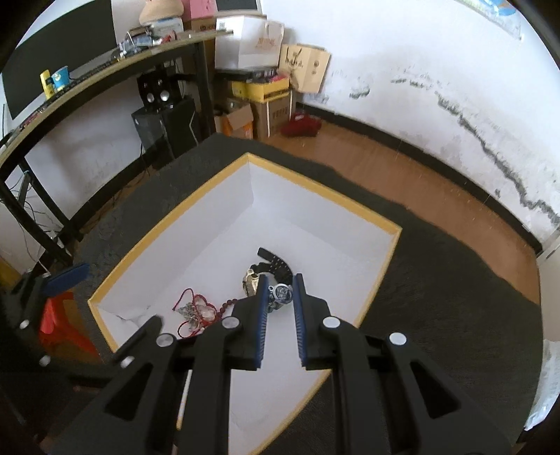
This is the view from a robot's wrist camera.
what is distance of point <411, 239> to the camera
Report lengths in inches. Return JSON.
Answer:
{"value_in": 14.0}
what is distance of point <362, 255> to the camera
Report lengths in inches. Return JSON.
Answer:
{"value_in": 12.0}
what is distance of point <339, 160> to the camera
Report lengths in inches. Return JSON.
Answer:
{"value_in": 48.3}
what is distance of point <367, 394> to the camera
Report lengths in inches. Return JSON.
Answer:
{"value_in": 1.7}
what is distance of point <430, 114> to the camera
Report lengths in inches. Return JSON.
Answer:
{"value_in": 38.8}
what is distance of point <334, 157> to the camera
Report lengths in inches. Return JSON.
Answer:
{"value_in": 49.1}
